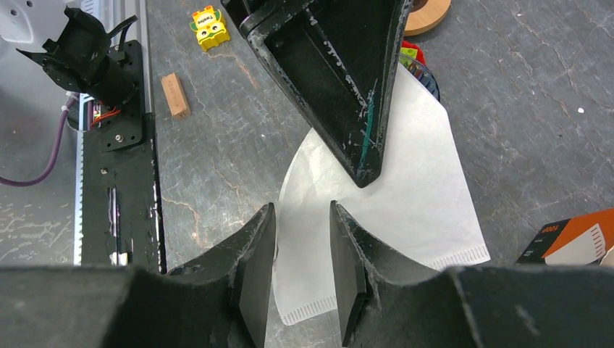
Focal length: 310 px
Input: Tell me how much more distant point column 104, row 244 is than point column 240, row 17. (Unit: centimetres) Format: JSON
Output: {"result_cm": 30.6}
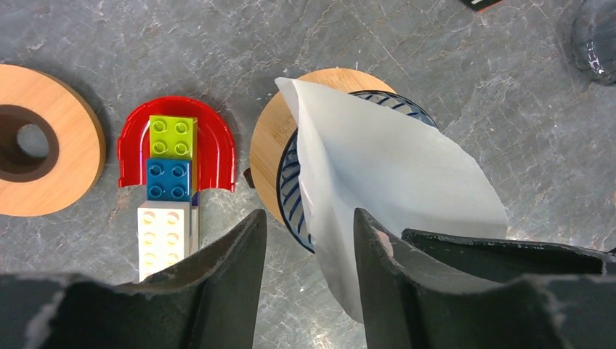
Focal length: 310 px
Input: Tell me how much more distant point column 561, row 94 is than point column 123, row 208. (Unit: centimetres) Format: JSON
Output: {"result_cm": 4.9}
